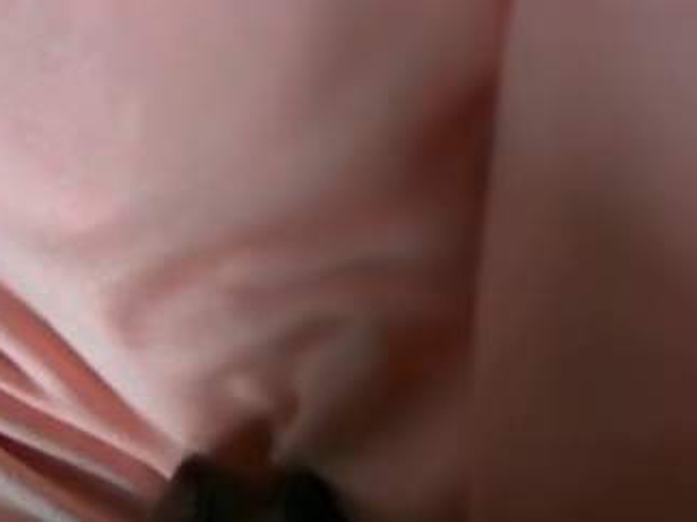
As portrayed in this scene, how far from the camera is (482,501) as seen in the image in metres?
0.09

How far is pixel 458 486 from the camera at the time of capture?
8.9cm

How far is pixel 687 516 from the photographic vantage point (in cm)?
8.8

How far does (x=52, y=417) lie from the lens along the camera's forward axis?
95 mm

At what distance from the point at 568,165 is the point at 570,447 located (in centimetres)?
3.4

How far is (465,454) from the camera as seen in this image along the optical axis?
0.09m

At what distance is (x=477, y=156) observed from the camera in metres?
0.08

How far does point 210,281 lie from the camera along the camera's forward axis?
8.6 centimetres

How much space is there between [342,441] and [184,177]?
39 millimetres

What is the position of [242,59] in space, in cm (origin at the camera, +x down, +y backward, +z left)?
(-2.3, -8.0, 1.2)

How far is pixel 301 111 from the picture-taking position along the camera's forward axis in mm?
80

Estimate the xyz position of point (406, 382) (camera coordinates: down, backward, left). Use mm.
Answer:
(15, -89, -7)

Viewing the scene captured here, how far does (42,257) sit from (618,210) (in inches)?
2.82

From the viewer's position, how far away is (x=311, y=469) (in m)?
0.09

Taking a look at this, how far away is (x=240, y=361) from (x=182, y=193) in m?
0.02

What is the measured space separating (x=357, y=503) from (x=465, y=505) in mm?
13

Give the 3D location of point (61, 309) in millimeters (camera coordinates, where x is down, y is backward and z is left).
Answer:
(7, -91, 39)
